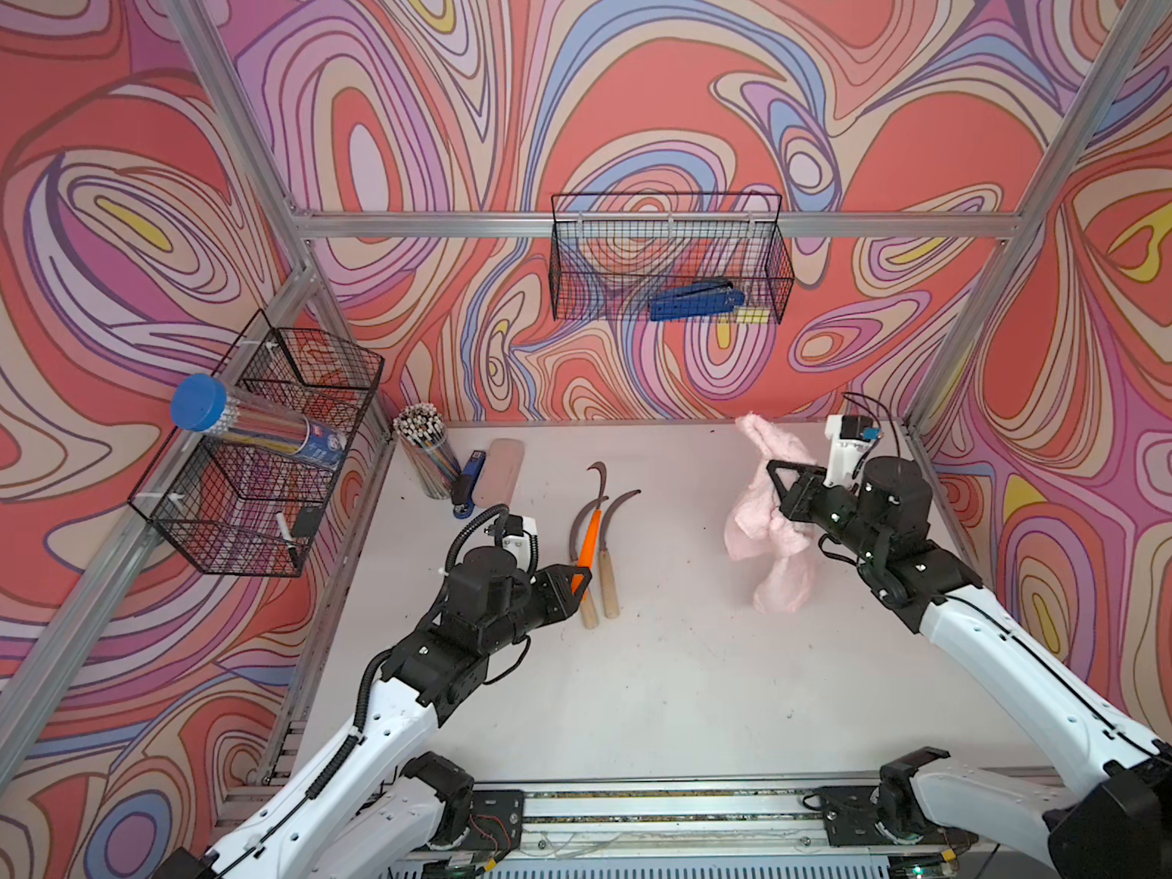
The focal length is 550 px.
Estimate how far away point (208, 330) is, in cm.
75.0
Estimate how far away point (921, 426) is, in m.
1.252
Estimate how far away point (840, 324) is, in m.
1.085
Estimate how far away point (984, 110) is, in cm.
80.3
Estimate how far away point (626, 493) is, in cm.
110.6
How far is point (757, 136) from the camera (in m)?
0.842
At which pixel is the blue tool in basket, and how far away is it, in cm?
(722, 297), 87.5 cm
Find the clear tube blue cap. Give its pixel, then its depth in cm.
(200, 403), 63.5 cm
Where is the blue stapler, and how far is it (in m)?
(475, 459), 1.117 m
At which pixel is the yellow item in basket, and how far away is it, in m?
(746, 316), 0.860 m
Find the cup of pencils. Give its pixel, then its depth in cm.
(421, 430), 96.6 cm
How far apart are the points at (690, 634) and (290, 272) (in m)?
0.900
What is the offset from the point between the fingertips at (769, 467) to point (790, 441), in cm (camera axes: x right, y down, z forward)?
2.4, -3.5, -1.6
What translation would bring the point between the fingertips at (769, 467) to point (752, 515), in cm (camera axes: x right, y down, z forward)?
-3.1, 6.4, -3.0
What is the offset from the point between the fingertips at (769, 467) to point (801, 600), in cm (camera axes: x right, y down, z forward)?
5.4, 19.2, 3.1
